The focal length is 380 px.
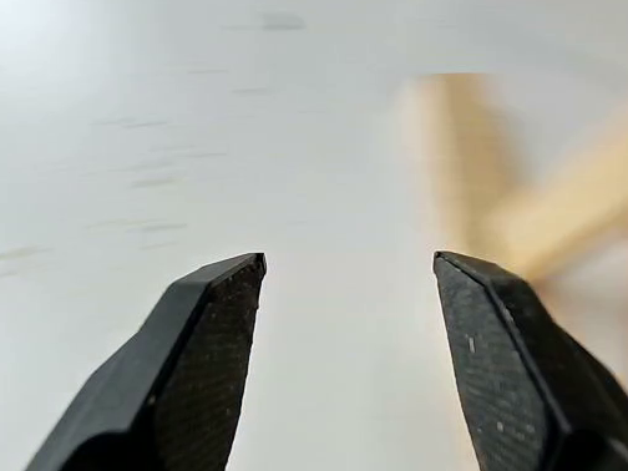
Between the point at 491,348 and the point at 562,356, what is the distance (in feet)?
0.038

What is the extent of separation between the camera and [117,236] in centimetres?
14.2

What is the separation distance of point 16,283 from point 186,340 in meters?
0.101

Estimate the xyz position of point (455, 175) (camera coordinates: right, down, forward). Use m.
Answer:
(0.066, -0.028, 0.171)

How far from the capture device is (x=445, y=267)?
8.7 centimetres

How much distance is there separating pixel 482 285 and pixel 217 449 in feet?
0.191

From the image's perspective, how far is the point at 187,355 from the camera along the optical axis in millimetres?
62

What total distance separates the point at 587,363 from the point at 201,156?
0.150 metres

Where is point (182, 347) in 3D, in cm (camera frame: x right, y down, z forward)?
(-2.1, 1.8, 6.2)

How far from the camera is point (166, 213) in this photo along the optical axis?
0.149 meters

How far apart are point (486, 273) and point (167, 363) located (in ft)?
0.196

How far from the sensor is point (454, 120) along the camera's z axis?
0.191 meters

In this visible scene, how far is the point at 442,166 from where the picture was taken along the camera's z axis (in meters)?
0.174

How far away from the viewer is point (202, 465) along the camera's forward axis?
66 mm

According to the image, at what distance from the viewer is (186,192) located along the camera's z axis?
0.506ft

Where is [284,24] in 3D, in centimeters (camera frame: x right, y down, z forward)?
(-1.6, -11.8, 21.4)

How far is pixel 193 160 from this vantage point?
162 mm
